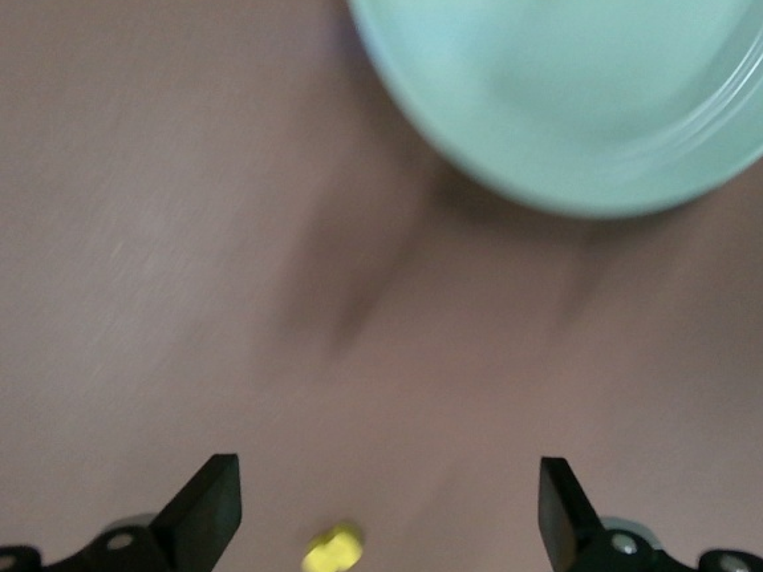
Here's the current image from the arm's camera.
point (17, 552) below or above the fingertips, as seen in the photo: below
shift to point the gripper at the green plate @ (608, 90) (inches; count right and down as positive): 3.3, -5.1
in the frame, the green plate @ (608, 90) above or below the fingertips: above
